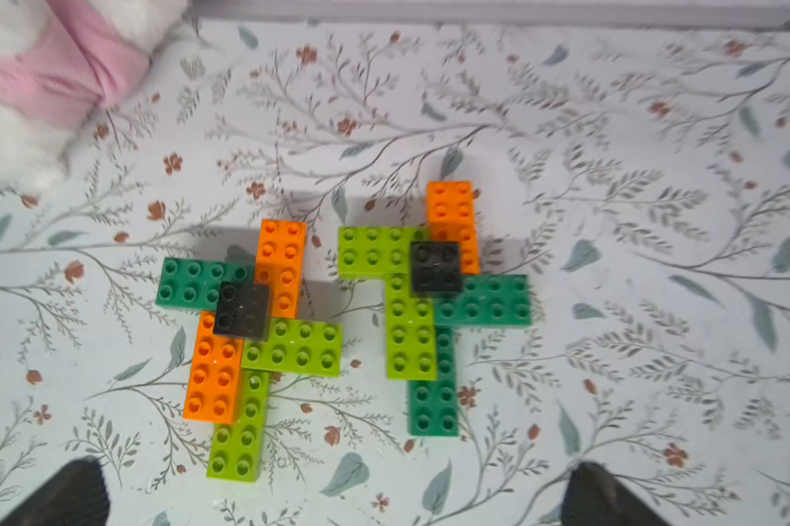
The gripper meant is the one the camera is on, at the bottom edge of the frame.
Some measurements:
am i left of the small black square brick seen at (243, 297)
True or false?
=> False
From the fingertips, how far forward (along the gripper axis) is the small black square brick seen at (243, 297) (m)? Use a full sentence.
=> The fingertips would draw level with the small black square brick seen at (243, 297) after a forward move of 0.203 m.
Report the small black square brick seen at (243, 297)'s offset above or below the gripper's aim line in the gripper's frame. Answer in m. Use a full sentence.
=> The gripper's vertical error to the small black square brick seen at (243, 297), expressed in its own frame, is 0.100 m down.
